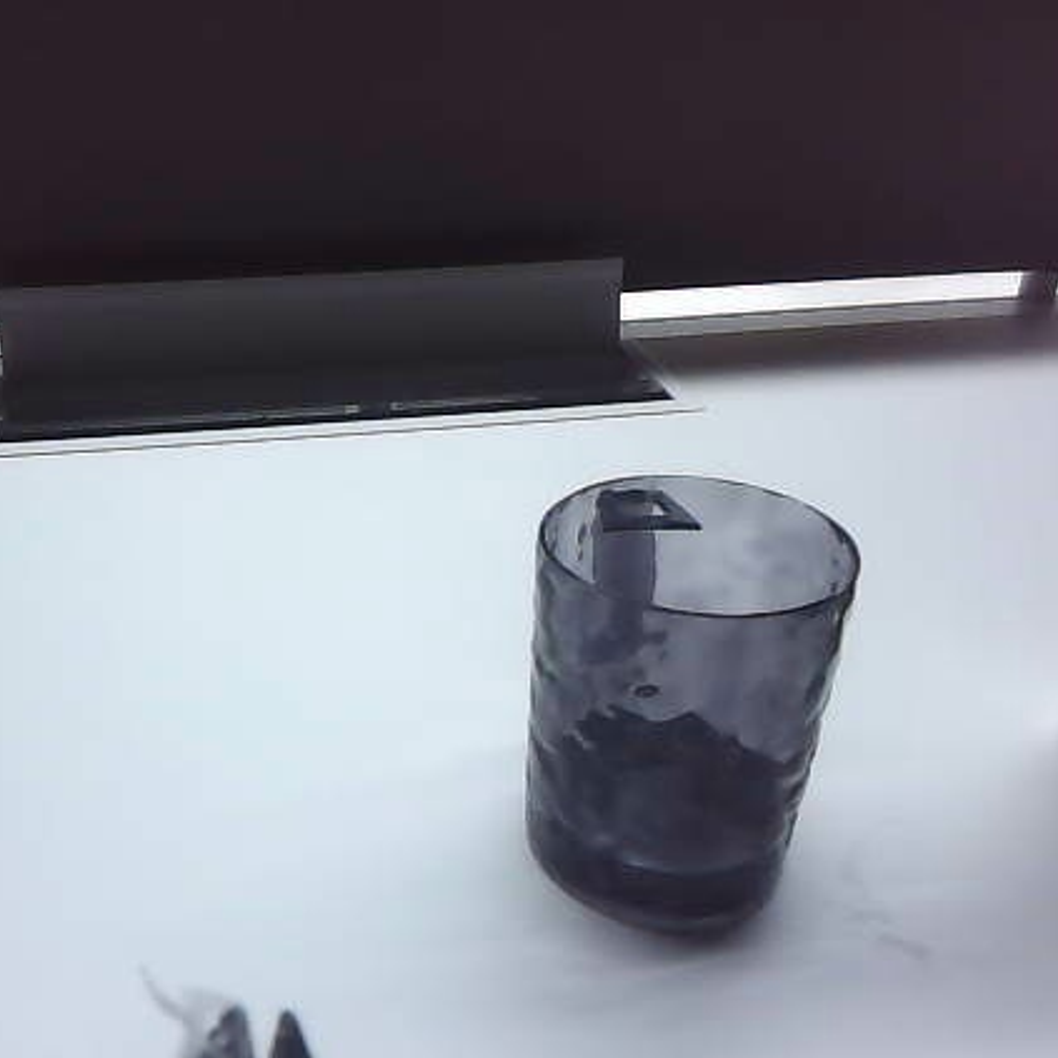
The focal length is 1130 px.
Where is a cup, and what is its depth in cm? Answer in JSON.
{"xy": [691, 714], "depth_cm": 26.6}
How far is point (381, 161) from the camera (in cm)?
64.2
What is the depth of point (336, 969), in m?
0.289
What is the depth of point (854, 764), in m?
0.357
